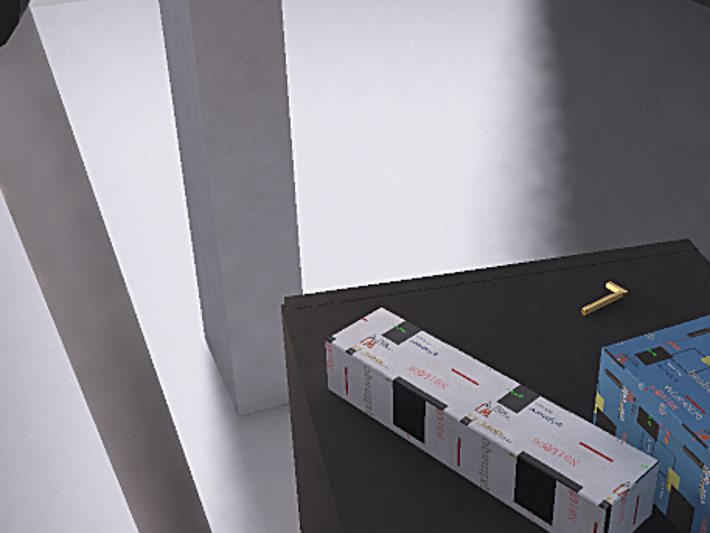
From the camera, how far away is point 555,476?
0.509m

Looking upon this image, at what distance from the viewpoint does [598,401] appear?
57.2 centimetres

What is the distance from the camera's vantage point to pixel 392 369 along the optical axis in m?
0.586

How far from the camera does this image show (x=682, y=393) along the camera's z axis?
519 mm

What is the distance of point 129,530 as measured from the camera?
2.084 meters

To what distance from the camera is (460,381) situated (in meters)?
0.575

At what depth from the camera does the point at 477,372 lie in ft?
1.906

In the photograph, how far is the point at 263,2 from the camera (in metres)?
1.901

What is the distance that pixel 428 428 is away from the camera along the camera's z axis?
57.1 cm
